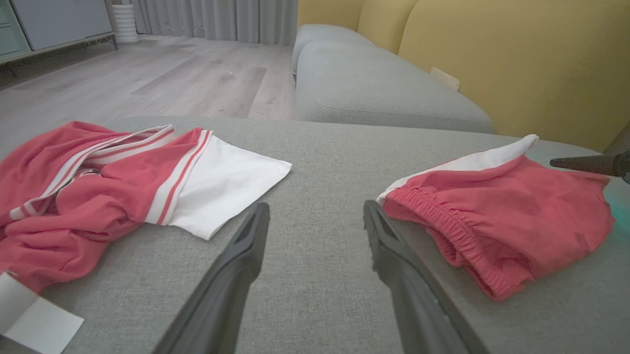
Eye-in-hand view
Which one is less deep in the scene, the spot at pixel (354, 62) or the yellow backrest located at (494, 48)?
The yellow backrest located at (494, 48) is nearer the lens.
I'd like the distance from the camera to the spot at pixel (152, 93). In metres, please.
Around 1.506 metres.
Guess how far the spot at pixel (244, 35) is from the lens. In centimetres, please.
The spot at pixel (244, 35) sits about 337.7 centimetres away.
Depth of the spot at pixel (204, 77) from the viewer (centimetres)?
187.1 centimetres, roughly.
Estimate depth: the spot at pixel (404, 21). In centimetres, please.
It's about 150.4 centimetres away.
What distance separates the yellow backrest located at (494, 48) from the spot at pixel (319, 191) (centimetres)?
Estimated: 88.8 centimetres.
